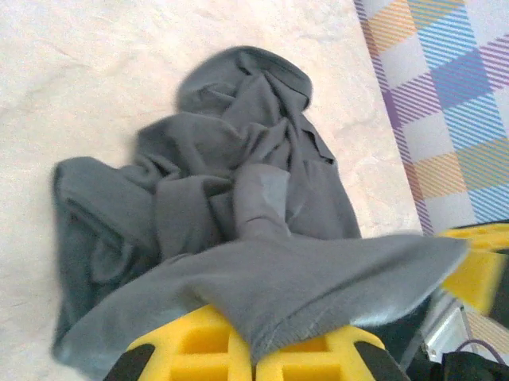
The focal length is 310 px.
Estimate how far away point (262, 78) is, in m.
0.386
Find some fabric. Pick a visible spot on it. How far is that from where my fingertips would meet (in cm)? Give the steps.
Where the fingertips would meet: at (252, 309), depth: about 9.3 cm
Fabric: at (228, 214), depth: about 27.5 cm
Forward = object depth - fingertip depth = 27.5 - 9.3 = 18.2 cm
Right of the fingertips: about -2.0 cm
Down from the fingertips: about -1.5 cm
Total distance = sqrt(forward^2 + right^2 + down^2) = sqrt(18.2^2 + (-2.0)^2 + (-1.5)^2) = 18.4 cm
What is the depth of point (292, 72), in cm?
42.5
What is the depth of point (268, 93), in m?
0.385
